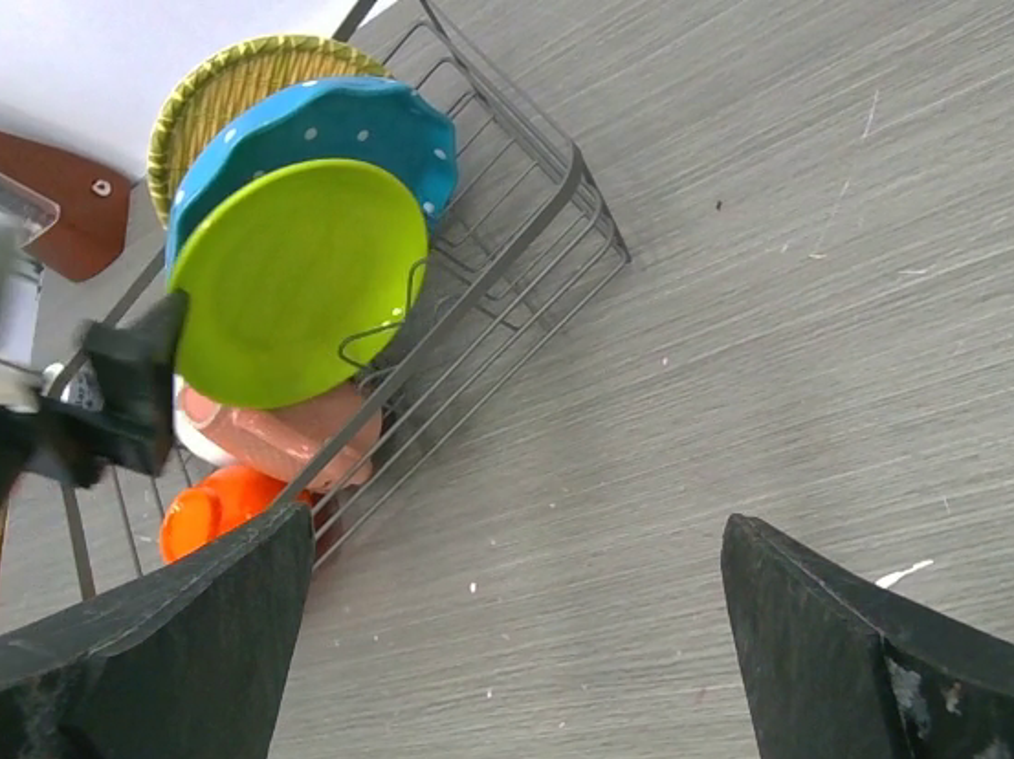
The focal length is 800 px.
(1) Does hugging the right side of the frame give more or less clearance from the blue plate located at x=341, y=118 than hugging the left side?
A) less
B) more
Solution: B) more
(2) Suppose the left side of the image were blacked out. Would the part of the blue plate located at x=341, y=118 be hidden?
A) yes
B) no
Solution: A) yes
(3) If the green plate located at x=297, y=257 must leave the photo by the nearest side, which way does it travel, left or right?
A) right
B) left
Solution: B) left
